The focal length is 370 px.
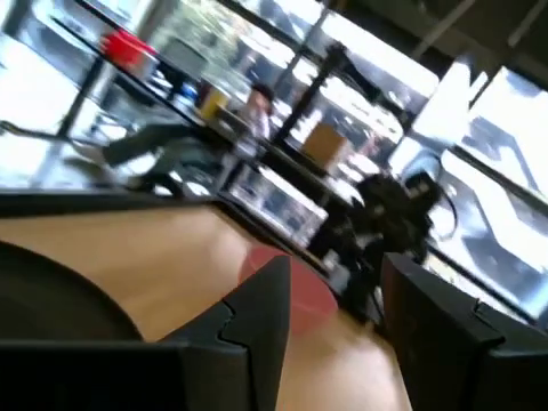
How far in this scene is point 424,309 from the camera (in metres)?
0.073

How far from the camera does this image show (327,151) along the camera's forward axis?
4.337 ft

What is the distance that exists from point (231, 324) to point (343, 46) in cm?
127.1

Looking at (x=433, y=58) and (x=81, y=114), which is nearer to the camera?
(x=433, y=58)

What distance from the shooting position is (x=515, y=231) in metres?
2.872

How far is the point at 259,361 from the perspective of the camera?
0.066 m

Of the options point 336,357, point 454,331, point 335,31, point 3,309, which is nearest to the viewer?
point 454,331

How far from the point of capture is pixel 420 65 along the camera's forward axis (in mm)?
3037

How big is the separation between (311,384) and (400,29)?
330.6cm

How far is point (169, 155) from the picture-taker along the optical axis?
9.449 ft

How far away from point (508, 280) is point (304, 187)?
260.8 cm

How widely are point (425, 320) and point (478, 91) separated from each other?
3413 mm

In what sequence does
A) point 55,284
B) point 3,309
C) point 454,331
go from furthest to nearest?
1. point 55,284
2. point 3,309
3. point 454,331

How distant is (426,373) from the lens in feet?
0.242

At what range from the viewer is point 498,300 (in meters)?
2.920

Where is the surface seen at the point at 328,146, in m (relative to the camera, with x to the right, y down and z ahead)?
(0.197, -0.211, 1.326)

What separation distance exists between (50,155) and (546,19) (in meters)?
3.854

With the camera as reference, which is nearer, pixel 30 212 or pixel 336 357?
pixel 30 212

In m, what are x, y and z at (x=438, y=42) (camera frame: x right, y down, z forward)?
(1.365, -1.346, 2.977)

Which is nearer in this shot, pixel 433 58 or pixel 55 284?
pixel 55 284

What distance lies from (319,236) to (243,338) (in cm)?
105.9

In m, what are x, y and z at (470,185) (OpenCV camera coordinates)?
(1.645, -0.167, 2.986)

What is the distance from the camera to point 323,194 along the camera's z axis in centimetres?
111.4
